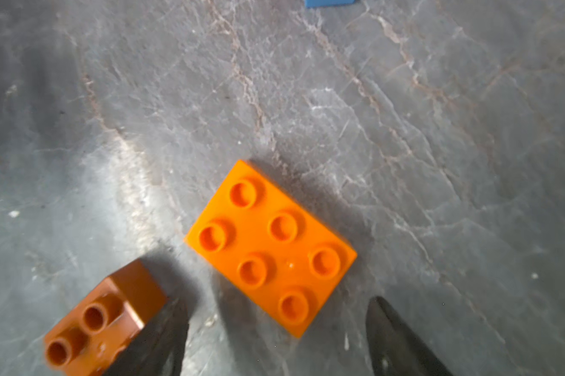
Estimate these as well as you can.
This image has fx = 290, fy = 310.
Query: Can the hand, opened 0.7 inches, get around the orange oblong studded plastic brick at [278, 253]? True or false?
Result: False.
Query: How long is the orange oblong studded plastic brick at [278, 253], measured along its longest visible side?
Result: I'd say 1.9 inches.
